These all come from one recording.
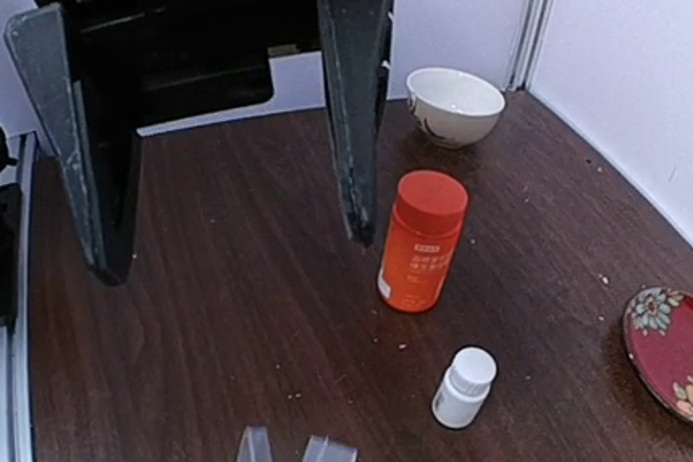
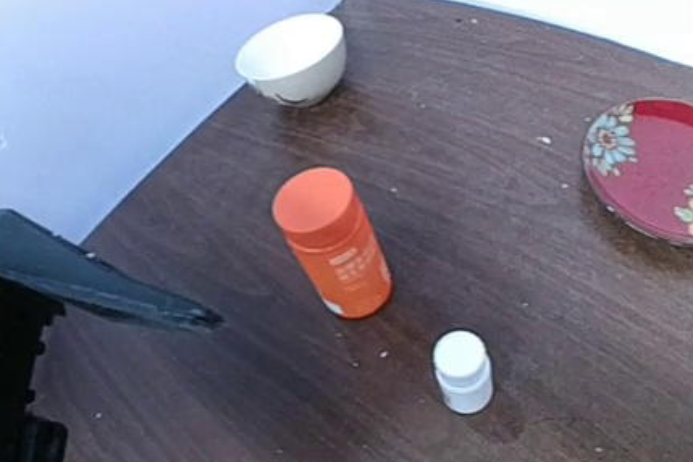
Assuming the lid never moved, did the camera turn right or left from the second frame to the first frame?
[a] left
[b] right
[a] left
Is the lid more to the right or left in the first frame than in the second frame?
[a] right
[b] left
[a] right
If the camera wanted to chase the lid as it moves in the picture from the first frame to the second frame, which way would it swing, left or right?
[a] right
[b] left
[b] left
